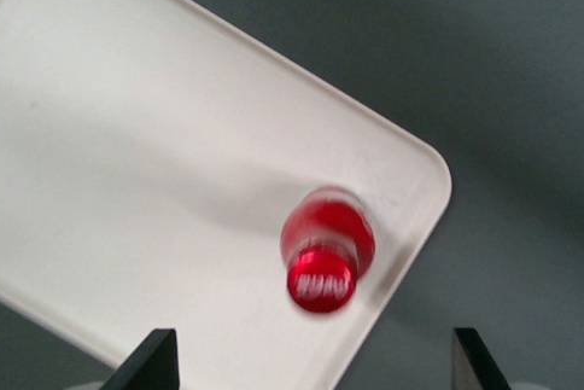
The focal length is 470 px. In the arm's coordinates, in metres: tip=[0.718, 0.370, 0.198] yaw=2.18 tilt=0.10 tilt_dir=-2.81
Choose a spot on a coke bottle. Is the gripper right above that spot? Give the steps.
Coke bottle: pixel (327, 250)
Spot straight below the gripper: (314, 296)
Gap right in the picture ≈ 0.006 m
Gap up in the picture ≈ 0.019 m
Picture right, in the arm's axes = (cos(yaw), sin(yaw)) = (cos(2.18), sin(2.18)) = (-0.572, 0.820)
Picture up, in the arm's axes = (-sin(yaw), cos(yaw)) = (-0.820, -0.572)
Move = gap right · picture right + gap up · picture up = 0.006 · (-0.572, 0.820) + 0.019 · (-0.820, -0.572) = (-0.019, -0.006) m
New position = tip + move = (0.718, 0.370) + (-0.019, -0.006) = (0.699, 0.364) m
Length of the move = √((-0.019)² + (-0.006)²) = 0.01992 m
Lined up (within 0.02 m)? 0.01992 < 0.02, so yes
